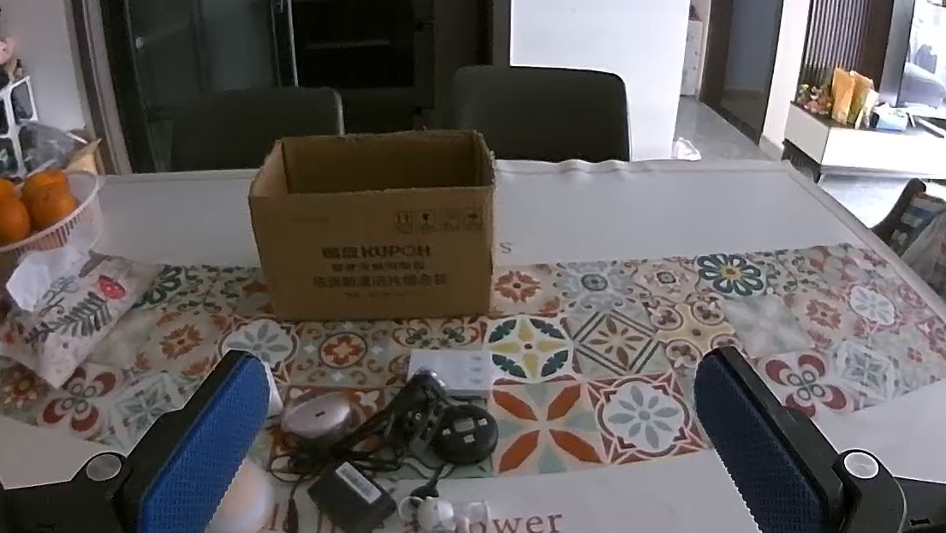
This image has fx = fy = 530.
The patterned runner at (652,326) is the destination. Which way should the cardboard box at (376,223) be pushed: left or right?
right
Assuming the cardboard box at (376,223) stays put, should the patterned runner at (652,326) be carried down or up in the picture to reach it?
up
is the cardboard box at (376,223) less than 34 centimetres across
yes
